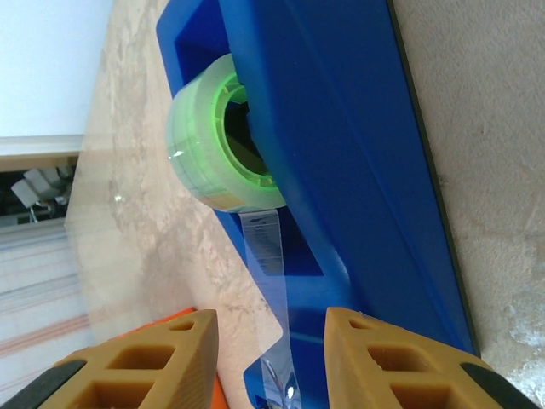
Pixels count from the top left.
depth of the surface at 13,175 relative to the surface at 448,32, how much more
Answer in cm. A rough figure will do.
255 cm
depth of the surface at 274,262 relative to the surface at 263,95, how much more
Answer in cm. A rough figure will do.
3 cm
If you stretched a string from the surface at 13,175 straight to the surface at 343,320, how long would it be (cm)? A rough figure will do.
332 cm
